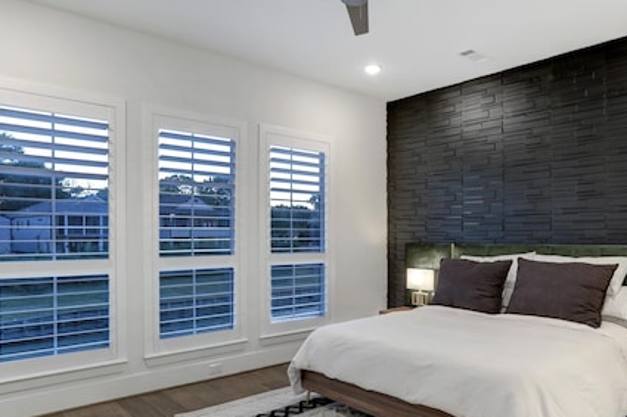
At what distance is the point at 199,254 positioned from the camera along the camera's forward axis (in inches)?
167

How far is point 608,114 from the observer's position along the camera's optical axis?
378 centimetres

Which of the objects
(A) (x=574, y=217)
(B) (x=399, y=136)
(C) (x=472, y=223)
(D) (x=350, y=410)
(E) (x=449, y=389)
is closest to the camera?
(E) (x=449, y=389)

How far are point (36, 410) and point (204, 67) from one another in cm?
298

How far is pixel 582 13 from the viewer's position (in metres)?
3.38

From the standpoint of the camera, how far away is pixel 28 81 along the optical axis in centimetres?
359

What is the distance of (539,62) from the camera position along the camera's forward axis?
169 inches

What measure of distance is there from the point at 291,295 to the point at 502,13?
123 inches

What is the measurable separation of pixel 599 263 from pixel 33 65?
4.38 m

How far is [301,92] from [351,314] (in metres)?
2.47

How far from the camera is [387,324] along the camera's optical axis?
342cm

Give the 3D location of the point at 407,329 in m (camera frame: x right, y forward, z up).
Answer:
(0.67, 3.26, -0.86)

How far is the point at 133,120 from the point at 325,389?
2.57 metres

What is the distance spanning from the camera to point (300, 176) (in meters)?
4.92

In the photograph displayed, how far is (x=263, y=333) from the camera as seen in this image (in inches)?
180

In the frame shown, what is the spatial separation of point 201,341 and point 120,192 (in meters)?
1.42

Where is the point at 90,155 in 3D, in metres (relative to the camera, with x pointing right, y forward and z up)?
(-1.63, 3.77, 0.38)

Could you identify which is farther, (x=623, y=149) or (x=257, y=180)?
(x=257, y=180)

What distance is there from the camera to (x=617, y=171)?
370 centimetres

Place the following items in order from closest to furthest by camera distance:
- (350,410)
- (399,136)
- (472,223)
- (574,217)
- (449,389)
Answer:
(449,389) < (350,410) < (574,217) < (472,223) < (399,136)

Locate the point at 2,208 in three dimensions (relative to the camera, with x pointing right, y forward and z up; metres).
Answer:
(-2.05, 3.44, -0.02)
